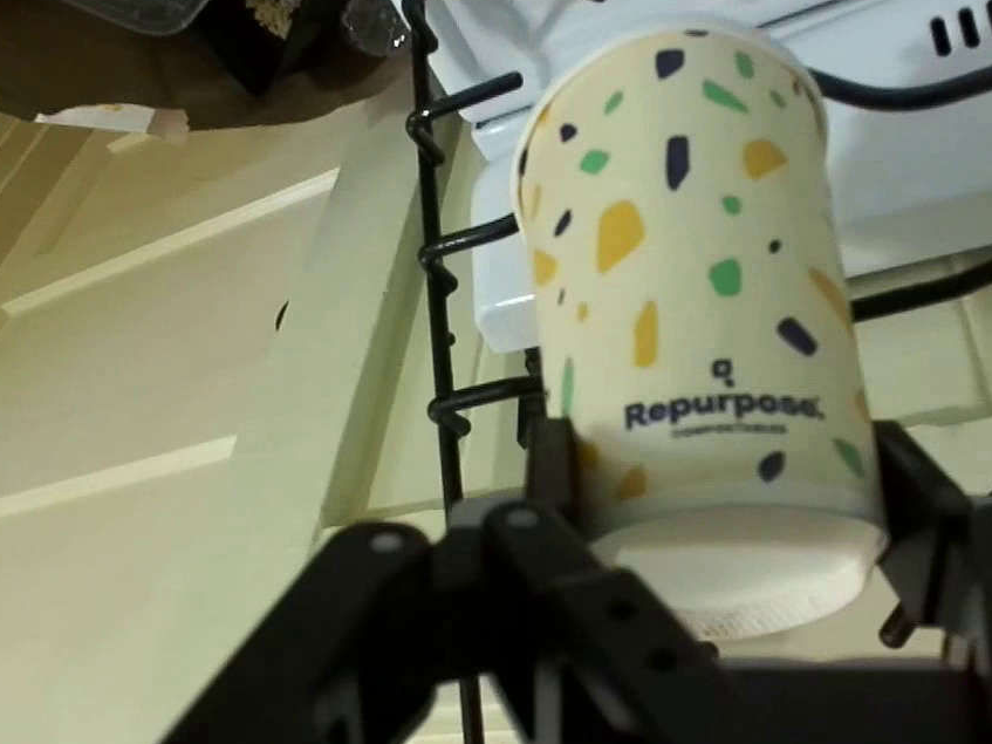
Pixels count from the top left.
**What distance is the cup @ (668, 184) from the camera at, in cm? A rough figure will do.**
17 cm

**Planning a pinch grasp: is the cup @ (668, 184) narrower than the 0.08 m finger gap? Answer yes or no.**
yes

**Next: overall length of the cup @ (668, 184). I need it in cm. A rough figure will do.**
13 cm

